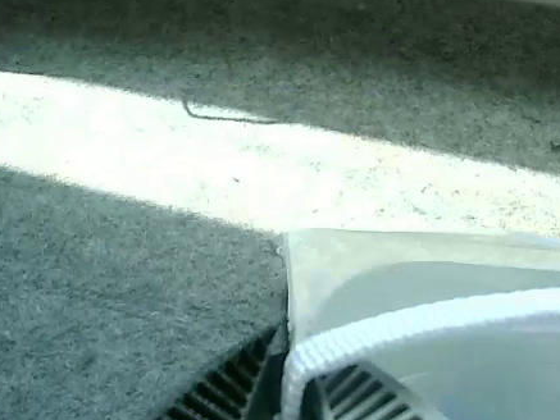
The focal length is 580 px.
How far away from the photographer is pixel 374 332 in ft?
0.376

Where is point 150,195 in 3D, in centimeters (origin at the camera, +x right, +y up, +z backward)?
(-7.7, 0.8, -34.8)

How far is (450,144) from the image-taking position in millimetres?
367

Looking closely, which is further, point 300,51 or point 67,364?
point 300,51

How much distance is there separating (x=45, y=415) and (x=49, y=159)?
0.157 m

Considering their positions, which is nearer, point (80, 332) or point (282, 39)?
point (80, 332)

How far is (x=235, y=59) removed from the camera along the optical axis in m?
0.407

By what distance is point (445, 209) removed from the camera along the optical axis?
0.341 meters

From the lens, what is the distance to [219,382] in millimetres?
112

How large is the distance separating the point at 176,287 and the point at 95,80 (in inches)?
6.52

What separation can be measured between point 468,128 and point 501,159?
0.030m

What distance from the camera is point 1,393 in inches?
11.31

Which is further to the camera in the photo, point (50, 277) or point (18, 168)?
point (18, 168)

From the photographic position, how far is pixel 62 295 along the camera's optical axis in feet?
1.034

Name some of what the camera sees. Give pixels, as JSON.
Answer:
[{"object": "clear pouch", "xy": [491, 338]}]

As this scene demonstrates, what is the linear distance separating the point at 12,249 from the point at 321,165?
184 millimetres

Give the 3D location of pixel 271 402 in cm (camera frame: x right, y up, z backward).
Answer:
(-0.2, -4.0, -11.9)

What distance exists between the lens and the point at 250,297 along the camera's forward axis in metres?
0.312
